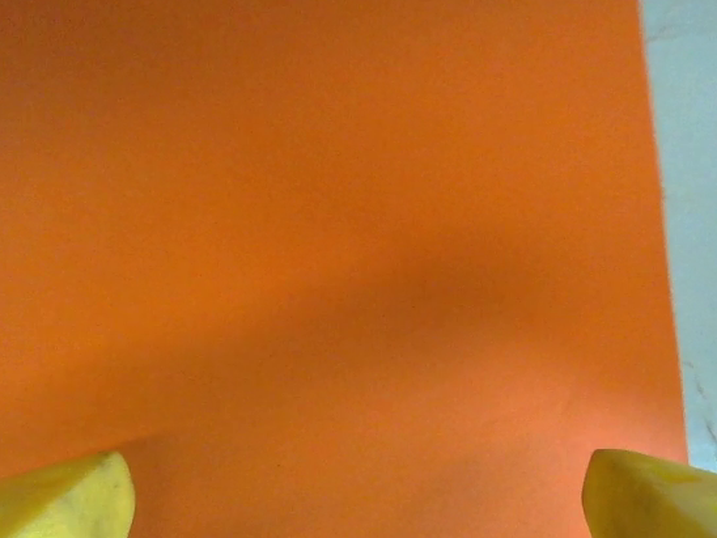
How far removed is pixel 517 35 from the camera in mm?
102

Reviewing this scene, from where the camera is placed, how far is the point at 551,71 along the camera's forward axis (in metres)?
0.106

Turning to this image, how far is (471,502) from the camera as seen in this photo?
0.436 ft

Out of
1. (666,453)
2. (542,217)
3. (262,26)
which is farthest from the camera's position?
(666,453)

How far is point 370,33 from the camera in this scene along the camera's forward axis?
9.6cm

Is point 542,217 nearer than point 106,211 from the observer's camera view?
No

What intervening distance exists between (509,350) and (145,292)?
8.2 centimetres

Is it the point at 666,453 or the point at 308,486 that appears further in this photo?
the point at 666,453

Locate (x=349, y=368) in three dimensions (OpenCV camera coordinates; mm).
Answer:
(-2, 22, 114)

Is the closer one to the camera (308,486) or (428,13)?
(428,13)

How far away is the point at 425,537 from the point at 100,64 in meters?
0.131

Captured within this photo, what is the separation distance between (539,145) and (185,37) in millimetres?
73

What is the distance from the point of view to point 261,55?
0.305ft

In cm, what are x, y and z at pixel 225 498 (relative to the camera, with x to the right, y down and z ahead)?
(-3.1, 5.3, 11.6)

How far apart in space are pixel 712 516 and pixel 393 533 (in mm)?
83

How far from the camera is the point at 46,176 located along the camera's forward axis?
90mm

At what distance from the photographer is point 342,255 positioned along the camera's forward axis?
107mm

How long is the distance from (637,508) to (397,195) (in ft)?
0.224

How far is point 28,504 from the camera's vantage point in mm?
71

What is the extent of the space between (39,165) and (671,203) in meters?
0.134

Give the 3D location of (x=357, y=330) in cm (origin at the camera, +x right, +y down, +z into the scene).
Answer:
(0.0, 1.3, 11.2)

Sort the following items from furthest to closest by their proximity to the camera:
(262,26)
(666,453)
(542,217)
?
1. (666,453)
2. (542,217)
3. (262,26)

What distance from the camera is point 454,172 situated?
107 millimetres
